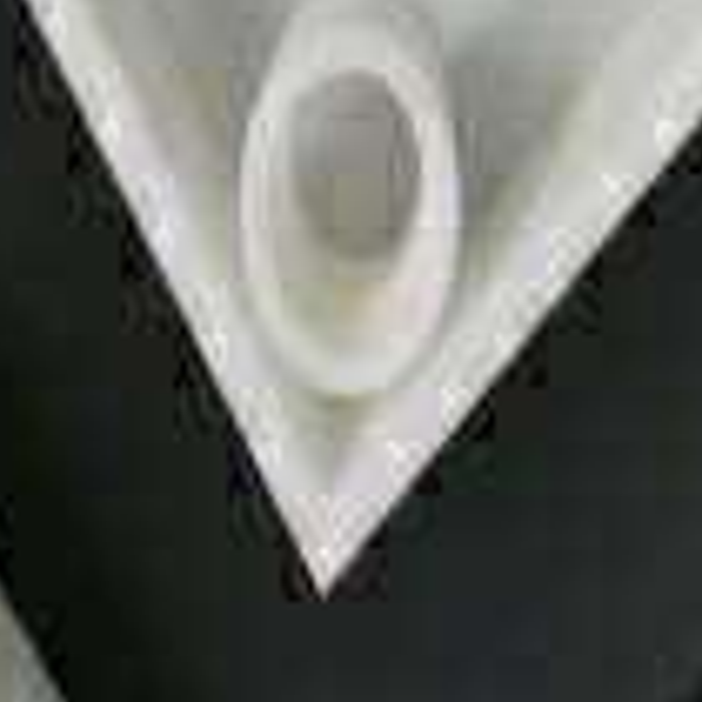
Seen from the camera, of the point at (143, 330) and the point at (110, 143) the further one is the point at (143, 330).
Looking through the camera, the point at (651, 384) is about 19 centimetres away.
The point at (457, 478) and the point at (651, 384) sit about 4 centimetres from each other.
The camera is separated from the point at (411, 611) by 20 centimetres.
